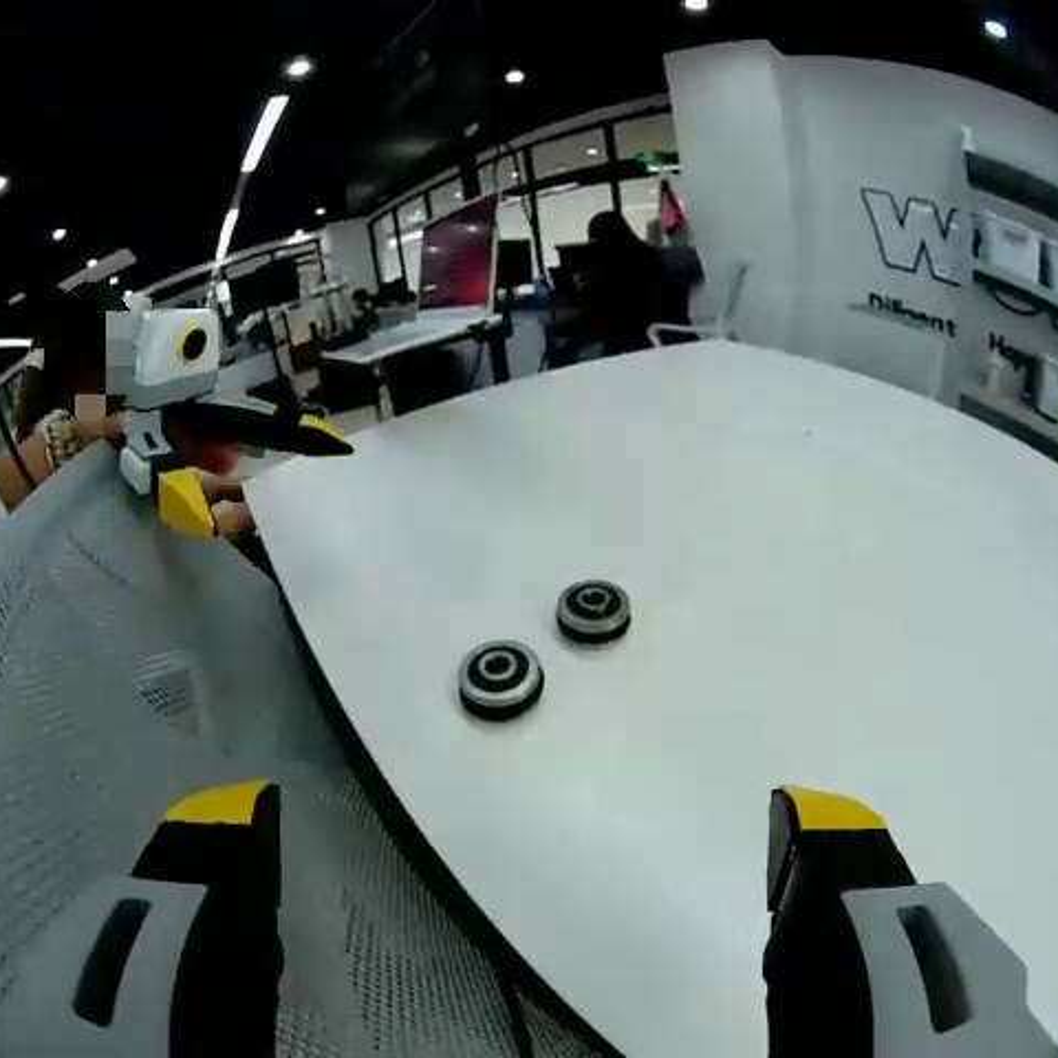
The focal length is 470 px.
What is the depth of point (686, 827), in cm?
16.5
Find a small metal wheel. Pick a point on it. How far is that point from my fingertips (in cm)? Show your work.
Where the fingertips would meet: pixel (539, 775), depth ~ 12.5 cm
Small metal wheel: pixel (499, 677), depth ~ 22.0 cm
Ahead = object depth - fingertip depth = 22.0 - 12.5 = 9.5 cm
Right of the fingertips ~ -1.7 cm
Down from the fingertips ~ -0.6 cm
Straight-line distance = sqrt(ahead**2 + right**2 + down**2) = sqrt(9.5**2 + (-1.7)**2 + (-0.6)**2) = 9.7 cm
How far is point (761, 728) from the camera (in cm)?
19.8
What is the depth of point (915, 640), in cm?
22.0
